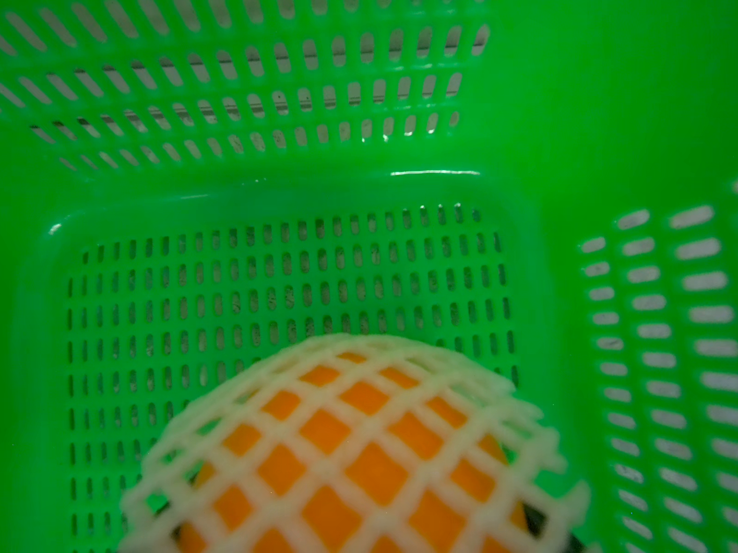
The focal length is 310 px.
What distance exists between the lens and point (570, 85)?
85mm

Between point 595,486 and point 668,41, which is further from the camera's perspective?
point 595,486

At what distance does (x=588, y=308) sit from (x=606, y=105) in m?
0.06

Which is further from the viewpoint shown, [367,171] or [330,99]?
[367,171]

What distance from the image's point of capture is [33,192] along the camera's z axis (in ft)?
0.33

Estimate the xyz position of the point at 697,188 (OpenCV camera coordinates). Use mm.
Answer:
(74, -18, 74)

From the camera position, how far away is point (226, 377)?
4.32 inches

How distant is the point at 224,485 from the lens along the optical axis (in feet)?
0.21

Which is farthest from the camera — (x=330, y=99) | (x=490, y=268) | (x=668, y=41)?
(x=490, y=268)

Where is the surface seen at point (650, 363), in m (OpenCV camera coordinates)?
(0.076, 0.022, 0.087)

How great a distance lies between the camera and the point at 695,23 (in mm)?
64

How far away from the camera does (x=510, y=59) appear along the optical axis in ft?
0.28

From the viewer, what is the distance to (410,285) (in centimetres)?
11.5

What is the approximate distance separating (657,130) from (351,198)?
8.5 centimetres

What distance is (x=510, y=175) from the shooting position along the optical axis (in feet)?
0.38

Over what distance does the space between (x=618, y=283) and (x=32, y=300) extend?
0.20 m

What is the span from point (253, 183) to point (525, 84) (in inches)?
3.67
